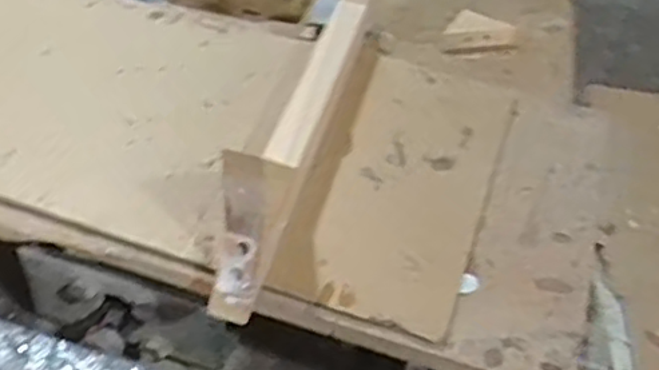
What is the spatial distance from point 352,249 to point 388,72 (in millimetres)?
248

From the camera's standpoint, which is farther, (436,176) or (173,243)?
(436,176)

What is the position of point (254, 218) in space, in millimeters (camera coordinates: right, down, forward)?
(-54, 24, 547)

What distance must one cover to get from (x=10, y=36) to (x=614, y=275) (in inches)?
31.02

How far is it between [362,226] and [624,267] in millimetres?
528

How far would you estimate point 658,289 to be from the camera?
1008mm

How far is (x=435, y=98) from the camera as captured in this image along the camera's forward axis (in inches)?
30.20

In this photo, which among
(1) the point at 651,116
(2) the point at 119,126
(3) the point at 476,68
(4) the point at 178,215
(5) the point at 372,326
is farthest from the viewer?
(1) the point at 651,116

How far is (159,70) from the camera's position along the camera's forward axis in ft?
2.609

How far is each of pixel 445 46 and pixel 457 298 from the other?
0.665 meters

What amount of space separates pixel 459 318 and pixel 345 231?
11.3 centimetres

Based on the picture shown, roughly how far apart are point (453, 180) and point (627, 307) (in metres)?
0.418

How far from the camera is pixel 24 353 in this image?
23.71 inches

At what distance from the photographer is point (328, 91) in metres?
0.706

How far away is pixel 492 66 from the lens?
117.6 centimetres

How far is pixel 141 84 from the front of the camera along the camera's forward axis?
30.37 inches

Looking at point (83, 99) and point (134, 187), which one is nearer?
point (134, 187)

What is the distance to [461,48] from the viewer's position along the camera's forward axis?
119.0 cm

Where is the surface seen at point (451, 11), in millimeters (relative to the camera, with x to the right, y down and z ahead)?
(200, -290, 1319)

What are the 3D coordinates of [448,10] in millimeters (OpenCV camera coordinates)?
(196, -293, 1320)

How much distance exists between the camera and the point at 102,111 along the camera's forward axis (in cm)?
72.4

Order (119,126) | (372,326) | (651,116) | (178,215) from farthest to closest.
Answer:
1. (651,116)
2. (119,126)
3. (178,215)
4. (372,326)

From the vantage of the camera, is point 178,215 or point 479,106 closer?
point 178,215
